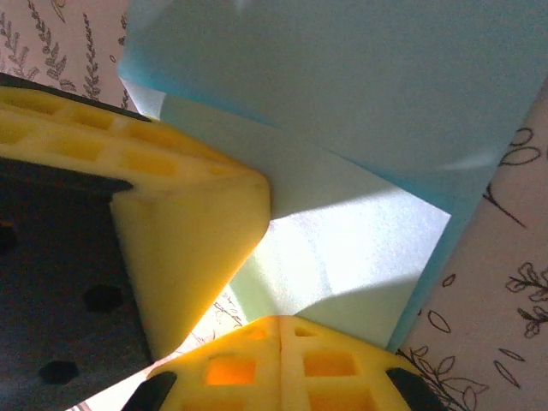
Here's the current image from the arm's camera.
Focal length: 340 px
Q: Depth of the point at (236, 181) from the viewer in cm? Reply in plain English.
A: The camera is 6.9 cm from the point at (236, 181).
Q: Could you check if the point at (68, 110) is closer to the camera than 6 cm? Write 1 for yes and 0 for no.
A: 0
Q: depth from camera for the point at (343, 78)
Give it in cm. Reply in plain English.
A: Around 6.4 cm.
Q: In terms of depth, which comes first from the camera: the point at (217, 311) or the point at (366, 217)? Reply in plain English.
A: The point at (366, 217) is closer.
